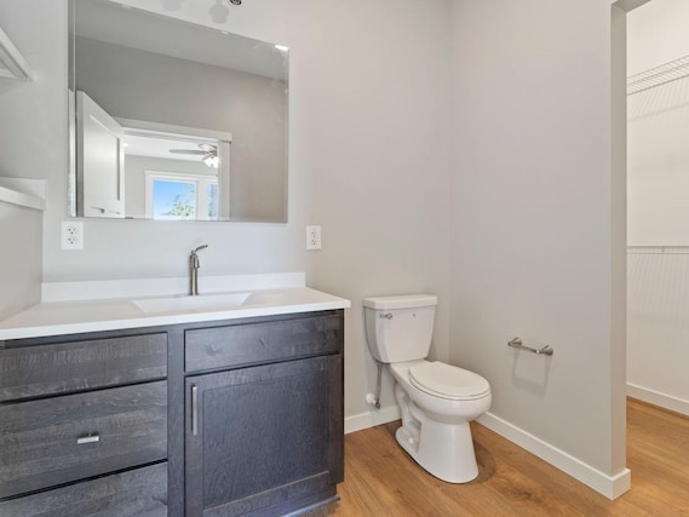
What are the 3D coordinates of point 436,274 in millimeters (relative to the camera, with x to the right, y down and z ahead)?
(598, 101, 2301)

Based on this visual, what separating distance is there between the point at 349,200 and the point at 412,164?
1.64 ft

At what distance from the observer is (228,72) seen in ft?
5.79

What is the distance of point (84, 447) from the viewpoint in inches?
41.9

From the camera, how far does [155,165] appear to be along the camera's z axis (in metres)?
1.64

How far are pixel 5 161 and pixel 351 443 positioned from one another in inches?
77.1

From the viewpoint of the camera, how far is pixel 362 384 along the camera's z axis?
6.80ft

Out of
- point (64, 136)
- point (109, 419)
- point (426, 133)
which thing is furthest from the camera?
point (426, 133)

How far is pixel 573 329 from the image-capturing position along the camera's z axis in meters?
1.62

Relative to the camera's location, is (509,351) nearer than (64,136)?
No

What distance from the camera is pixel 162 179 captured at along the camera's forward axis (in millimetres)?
1639

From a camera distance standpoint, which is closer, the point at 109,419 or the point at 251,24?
the point at 109,419

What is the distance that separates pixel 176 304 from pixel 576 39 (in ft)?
6.94

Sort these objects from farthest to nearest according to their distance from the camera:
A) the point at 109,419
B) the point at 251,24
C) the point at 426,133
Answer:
the point at 426,133 > the point at 251,24 > the point at 109,419

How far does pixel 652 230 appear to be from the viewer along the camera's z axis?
2.32 meters

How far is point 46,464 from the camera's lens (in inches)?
40.5

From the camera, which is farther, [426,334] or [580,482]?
[426,334]

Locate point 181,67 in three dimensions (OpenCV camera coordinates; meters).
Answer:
(-0.74, -0.87, 1.68)

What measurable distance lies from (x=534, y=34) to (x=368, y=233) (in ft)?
4.32

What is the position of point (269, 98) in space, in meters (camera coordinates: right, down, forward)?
(-0.37, -0.81, 1.84)

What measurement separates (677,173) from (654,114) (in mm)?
432

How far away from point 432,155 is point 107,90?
1.71m

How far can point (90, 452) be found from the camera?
1.07 m
